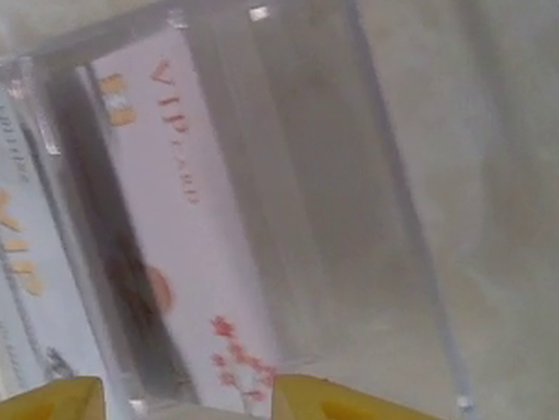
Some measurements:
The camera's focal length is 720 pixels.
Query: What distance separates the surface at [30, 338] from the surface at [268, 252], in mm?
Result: 70
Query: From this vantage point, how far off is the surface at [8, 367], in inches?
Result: 8.1
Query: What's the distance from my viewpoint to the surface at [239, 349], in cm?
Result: 15.8
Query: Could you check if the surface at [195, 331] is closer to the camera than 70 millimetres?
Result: No.
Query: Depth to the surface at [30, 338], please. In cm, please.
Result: 18.1
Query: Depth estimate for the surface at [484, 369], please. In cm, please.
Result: 22.5
